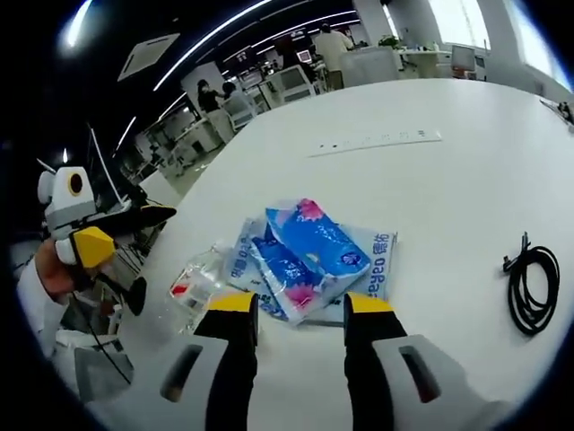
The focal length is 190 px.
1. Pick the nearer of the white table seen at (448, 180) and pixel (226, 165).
white table seen at (448, 180)
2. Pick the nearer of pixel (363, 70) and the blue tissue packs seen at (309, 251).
blue tissue packs seen at (309, 251)
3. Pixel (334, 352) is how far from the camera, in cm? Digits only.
14
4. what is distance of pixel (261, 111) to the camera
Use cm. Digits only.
284
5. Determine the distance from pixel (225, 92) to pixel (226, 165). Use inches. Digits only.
104
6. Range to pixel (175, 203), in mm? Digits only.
1741
